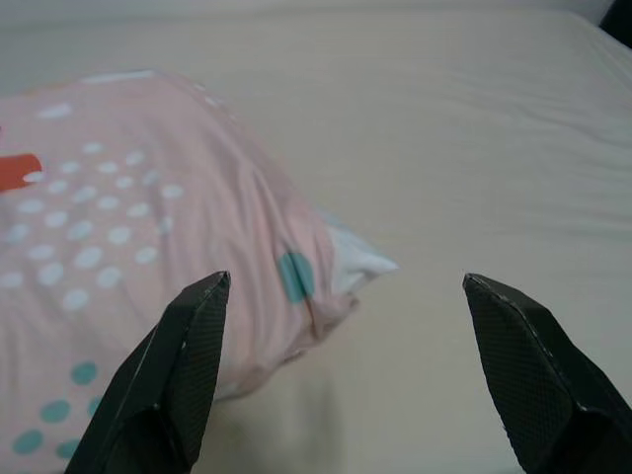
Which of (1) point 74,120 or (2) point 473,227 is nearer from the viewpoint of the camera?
(1) point 74,120

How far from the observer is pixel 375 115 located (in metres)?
0.61

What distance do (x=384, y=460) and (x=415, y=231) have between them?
250mm

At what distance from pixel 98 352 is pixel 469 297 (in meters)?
0.22

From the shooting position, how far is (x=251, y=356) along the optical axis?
0.887ft

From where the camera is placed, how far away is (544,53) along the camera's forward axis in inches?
30.41

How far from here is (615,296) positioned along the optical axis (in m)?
0.44

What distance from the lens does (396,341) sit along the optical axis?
387 millimetres

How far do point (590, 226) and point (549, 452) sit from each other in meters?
0.53

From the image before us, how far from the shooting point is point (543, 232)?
490 millimetres

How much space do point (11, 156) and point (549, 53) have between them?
879 millimetres

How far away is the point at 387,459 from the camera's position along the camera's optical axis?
0.32 meters

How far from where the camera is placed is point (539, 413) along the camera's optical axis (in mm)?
75

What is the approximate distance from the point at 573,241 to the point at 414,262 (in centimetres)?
20.7

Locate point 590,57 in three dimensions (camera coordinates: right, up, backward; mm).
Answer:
(527, 339, -772)

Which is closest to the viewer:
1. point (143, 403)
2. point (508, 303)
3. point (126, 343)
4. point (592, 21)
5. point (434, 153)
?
point (143, 403)

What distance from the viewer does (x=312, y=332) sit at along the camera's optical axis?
0.926 ft

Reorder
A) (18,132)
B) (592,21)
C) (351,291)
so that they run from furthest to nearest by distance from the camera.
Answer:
(592,21) → (18,132) → (351,291)

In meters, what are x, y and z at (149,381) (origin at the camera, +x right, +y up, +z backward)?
(-0.029, -0.026, -0.069)

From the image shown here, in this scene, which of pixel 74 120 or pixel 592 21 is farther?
pixel 592 21

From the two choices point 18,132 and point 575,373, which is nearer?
point 575,373

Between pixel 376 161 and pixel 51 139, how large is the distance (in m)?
0.37

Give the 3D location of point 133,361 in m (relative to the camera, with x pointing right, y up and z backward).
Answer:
(-0.034, -0.024, -0.074)
